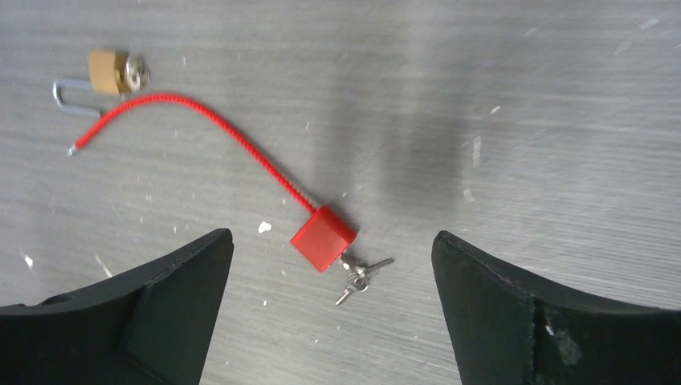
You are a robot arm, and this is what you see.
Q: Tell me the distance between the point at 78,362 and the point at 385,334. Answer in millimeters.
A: Straight line: 212 millimeters.
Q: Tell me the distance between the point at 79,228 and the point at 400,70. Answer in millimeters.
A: Straight line: 312 millimeters.
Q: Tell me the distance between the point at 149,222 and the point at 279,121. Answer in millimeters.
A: Straight line: 148 millimeters.
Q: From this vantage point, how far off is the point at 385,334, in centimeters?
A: 24.6 centimeters, roughly.
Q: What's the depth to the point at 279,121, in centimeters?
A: Its depth is about 23.2 centimeters.
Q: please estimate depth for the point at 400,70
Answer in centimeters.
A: The point at 400,70 sits about 20.2 centimeters away.
